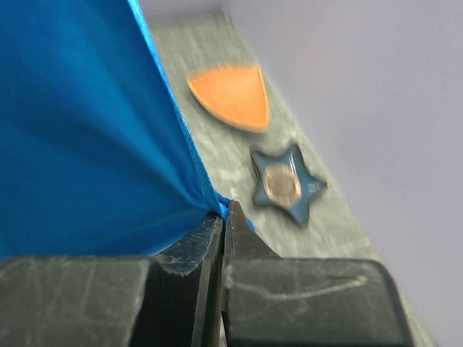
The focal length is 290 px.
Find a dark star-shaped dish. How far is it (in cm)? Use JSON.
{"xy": [286, 186], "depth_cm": 71.0}
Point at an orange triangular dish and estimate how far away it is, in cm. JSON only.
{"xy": [232, 92], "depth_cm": 76.5}
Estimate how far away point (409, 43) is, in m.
0.52
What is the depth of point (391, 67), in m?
0.56
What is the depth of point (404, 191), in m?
0.63
